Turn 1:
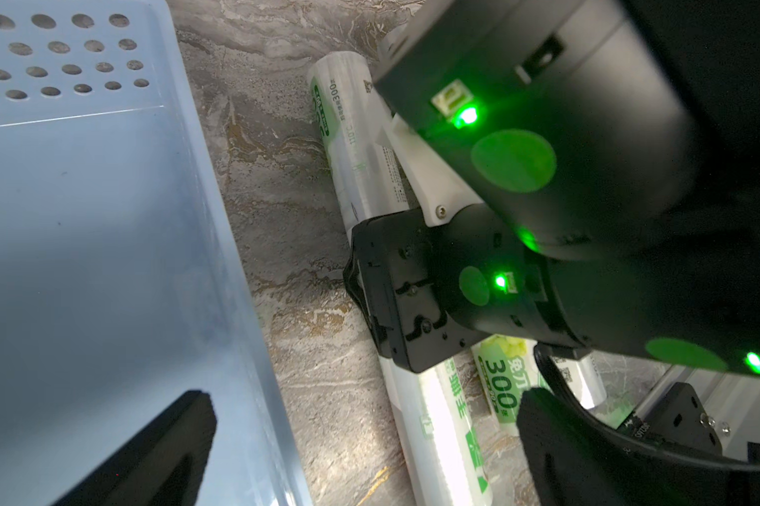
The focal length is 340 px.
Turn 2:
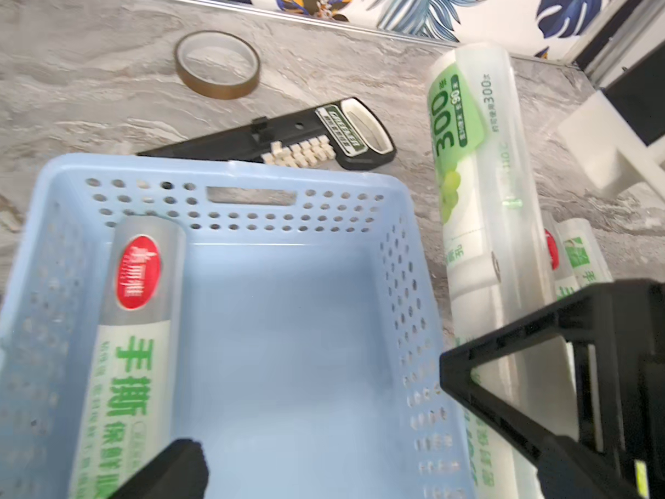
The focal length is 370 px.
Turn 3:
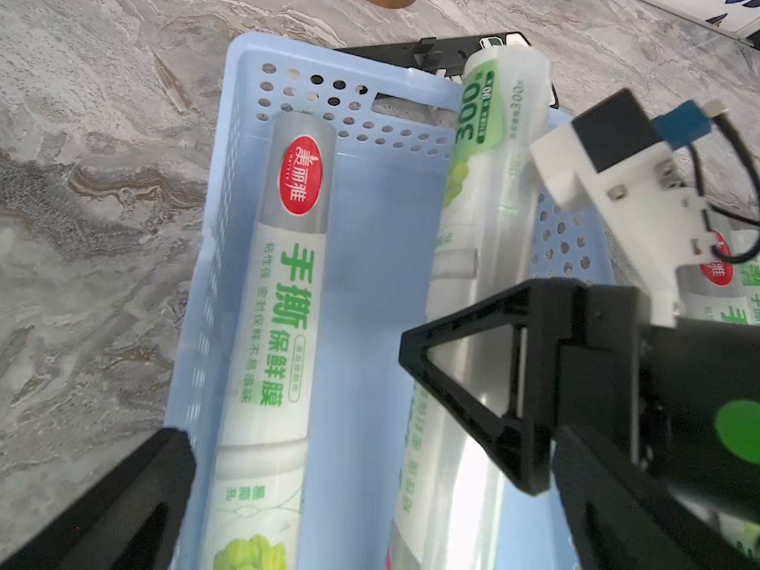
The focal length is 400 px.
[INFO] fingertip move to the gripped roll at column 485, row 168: right: 6 cm; up: 2 cm; forward: 14 cm
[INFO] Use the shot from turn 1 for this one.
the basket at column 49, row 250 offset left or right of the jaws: left: 18 cm
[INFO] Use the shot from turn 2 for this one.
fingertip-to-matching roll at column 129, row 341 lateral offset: left: 16 cm
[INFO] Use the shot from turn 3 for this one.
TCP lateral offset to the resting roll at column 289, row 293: left: 5 cm
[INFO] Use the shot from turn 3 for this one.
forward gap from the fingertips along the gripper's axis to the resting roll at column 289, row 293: 12 cm
